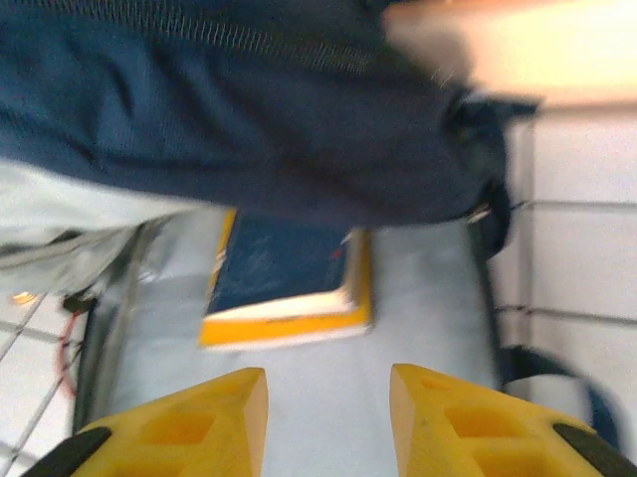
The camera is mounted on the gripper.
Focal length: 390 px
1. Distance of pixel (470, 210) from the lens (inches)?
10.5 inches.
2. How far is pixel (198, 299) from where the picture was taken (inches)?
13.6 inches.
3. As seen in the photo, which lies farther from the camera: pixel (599, 315) or pixel (501, 79)?
Pixel (501, 79).
